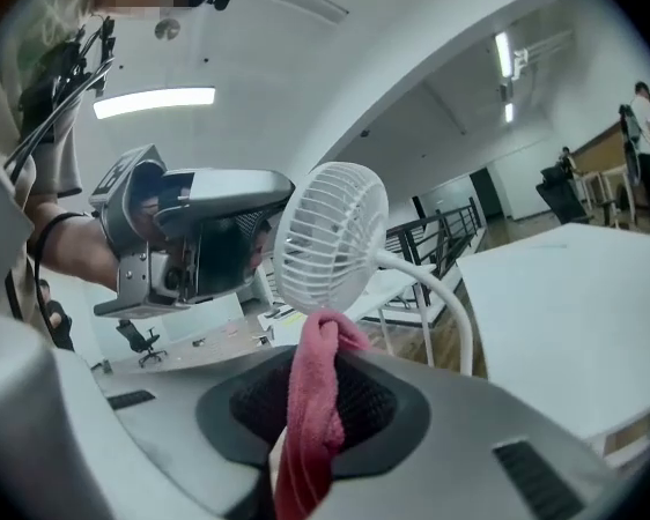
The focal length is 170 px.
is the spot at pixel <355, 150> more distant from the lens than the spot at pixel <258, 142>
Return a boolean.
Answer: True
is the spot at pixel <367, 329> more distant from the lens than the spot at pixel <228, 148>
Return a boolean.
Answer: False
is the spot at pixel <357, 158> more distant from the lens than the spot at pixel <434, 344>
Return a boolean.
Answer: True
Please tell me the depth of the spot at pixel <295, 168> as seen from the camera. Use m.
Answer: Approx. 2.49 m
how far is the spot at pixel <434, 344> from the spot at pixel <258, 142> in real life
Use m.
Answer: Approx. 4.10 m
